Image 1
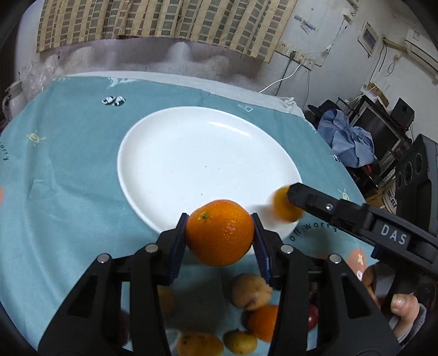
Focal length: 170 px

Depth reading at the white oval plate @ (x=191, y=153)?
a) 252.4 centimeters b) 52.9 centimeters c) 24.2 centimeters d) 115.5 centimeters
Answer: c
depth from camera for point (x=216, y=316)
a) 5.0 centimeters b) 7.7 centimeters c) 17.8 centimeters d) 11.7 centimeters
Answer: d
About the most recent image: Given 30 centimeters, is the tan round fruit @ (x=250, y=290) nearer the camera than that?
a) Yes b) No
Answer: a
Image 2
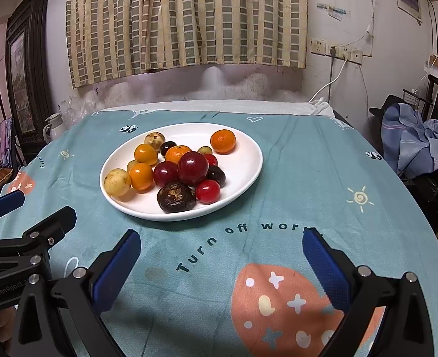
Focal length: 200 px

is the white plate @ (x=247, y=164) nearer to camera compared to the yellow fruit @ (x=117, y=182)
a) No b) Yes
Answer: a
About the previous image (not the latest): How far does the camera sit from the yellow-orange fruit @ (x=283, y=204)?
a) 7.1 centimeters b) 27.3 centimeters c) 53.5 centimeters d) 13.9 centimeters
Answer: d
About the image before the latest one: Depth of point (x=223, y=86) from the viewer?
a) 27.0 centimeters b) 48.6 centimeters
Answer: b
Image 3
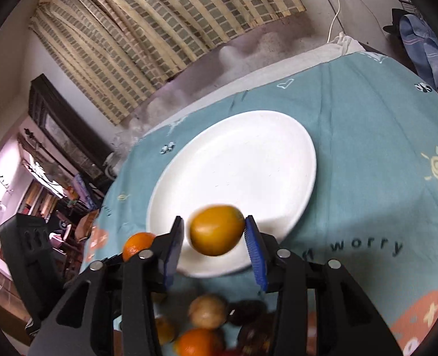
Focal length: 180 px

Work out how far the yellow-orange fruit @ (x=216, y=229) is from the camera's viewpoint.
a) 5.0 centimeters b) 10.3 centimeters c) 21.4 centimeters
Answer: b
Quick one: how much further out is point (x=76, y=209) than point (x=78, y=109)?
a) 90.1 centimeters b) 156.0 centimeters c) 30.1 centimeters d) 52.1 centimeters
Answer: b
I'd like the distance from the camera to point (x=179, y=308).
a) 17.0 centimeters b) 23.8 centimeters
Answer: a
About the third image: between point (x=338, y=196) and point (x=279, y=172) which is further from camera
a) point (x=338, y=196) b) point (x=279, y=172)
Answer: b
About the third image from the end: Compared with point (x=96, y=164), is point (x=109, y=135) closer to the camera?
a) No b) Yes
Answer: a
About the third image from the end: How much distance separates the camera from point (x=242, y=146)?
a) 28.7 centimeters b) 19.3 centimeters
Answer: a
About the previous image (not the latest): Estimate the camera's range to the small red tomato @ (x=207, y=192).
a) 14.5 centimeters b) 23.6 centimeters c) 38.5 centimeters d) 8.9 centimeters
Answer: b
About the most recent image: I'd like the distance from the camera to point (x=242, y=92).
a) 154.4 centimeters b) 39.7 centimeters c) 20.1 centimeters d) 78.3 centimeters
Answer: b
